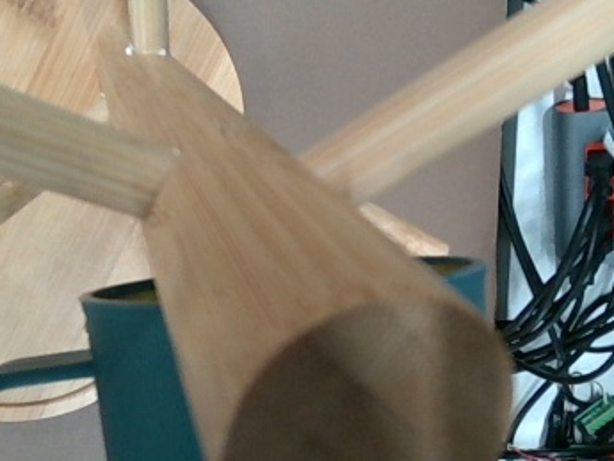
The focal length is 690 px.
> Under 40 inches from the camera, point (534, 362)? True or false?
True.
> What is the Euclidean distance between point (420, 98) and point (143, 203)? Measure in inches. Digits only.
1.4
> What is the depth value of point (420, 98)? Measure in inches. Digits only.
3.2
> Point (534, 362) from point (88, 214), distance? Measure in inches. Digits only.
11.4
> how far apart point (572, 184) and point (9, 340)
Measure in inches. Digits only.
12.2
> How far off is point (143, 203) from whoever took this picture? Measure in inches. Digits only.
3.5
> From the camera's viewpoint, is point (9, 340) closer in than point (205, 212)? True or false?
False.
> does point (88, 214) sit closer to the lens than point (572, 184) does
True or false?
True.
